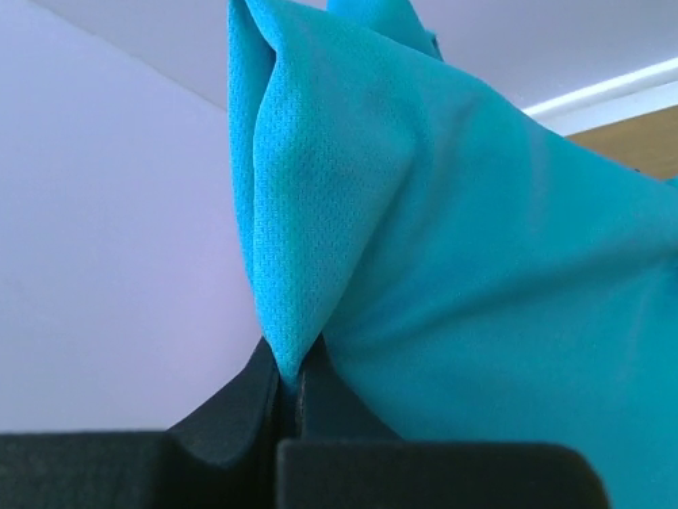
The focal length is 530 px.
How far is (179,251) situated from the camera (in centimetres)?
44.2

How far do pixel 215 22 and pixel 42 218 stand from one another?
7.49 inches

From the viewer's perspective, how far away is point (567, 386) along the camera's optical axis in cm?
16.8

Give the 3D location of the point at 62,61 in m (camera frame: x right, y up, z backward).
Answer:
(-0.210, 0.147, -0.397)

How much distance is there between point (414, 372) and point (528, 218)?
0.06 metres

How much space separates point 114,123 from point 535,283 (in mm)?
369

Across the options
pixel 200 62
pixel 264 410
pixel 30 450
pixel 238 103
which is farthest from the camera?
pixel 200 62

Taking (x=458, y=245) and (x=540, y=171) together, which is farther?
(x=540, y=171)

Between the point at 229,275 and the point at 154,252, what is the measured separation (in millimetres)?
71

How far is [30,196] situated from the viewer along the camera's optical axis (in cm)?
37.1

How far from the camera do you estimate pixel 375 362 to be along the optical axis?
130 mm

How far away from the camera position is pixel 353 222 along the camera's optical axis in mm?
110

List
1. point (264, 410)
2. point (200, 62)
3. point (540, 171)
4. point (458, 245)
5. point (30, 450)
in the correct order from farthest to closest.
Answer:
point (200, 62) → point (540, 171) → point (458, 245) → point (264, 410) → point (30, 450)

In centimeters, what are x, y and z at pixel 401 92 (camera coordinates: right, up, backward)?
(1.5, 3.9, -12.9)

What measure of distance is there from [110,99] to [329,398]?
0.40m

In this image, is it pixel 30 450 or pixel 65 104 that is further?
pixel 65 104

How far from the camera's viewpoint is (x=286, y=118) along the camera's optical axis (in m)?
0.10

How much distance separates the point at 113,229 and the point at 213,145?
12.2 cm

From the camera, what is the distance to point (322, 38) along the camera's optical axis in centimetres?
11.5

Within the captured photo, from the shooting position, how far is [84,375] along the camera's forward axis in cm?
38.0

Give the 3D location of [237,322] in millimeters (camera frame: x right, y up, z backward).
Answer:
(-91, -61, -470)

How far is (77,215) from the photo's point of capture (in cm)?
39.2

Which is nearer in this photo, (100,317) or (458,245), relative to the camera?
(458,245)
